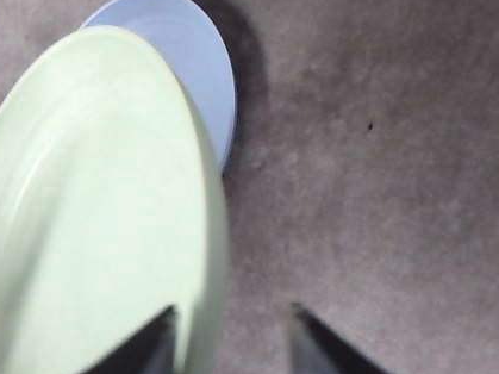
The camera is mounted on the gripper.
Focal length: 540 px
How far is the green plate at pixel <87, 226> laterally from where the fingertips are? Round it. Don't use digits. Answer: six centimetres left
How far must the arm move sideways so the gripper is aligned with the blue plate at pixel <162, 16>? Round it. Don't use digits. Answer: six centimetres left
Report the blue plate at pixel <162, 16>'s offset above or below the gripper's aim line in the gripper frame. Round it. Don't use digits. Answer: six centimetres up
